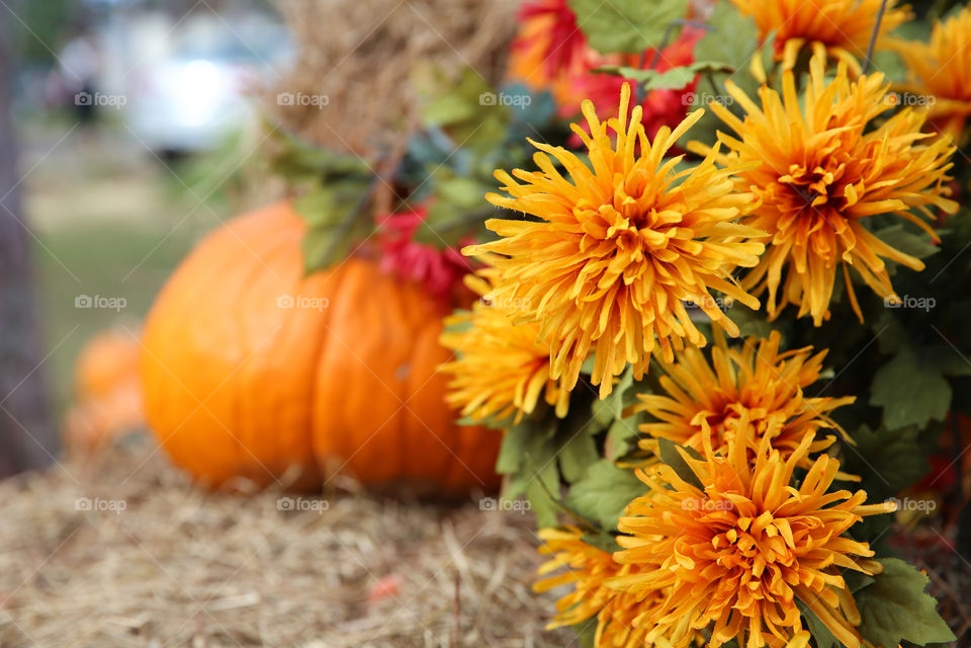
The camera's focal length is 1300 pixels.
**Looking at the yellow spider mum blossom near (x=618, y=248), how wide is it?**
4.4 inches

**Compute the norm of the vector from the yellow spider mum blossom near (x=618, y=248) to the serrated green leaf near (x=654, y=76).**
5.1 inches

